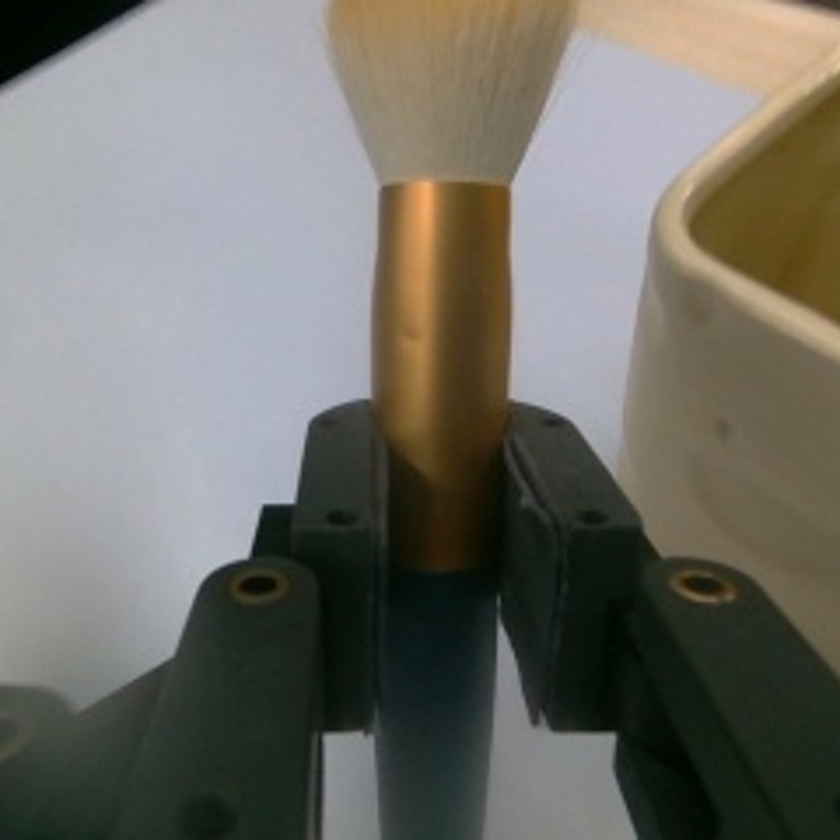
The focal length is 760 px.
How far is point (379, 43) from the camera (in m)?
0.081
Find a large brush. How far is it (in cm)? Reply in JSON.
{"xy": [446, 61], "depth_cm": 8.0}
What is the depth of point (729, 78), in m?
0.315
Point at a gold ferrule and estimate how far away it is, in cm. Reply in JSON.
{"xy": [442, 292], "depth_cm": 7.6}
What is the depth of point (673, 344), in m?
0.135
